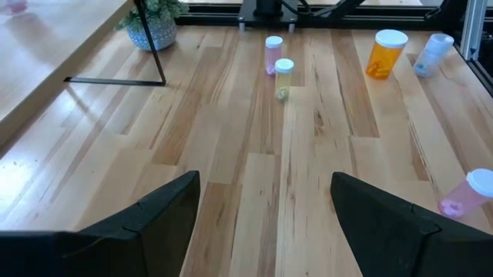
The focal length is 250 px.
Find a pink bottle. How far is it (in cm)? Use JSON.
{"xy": [471, 195], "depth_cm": 22.9}
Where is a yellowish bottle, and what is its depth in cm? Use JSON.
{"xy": [390, 38], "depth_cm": 37.5}
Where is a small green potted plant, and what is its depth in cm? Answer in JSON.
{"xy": [165, 30], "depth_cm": 46.5}
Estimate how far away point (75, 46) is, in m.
0.239
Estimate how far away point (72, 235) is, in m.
0.037
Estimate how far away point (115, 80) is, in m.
0.443
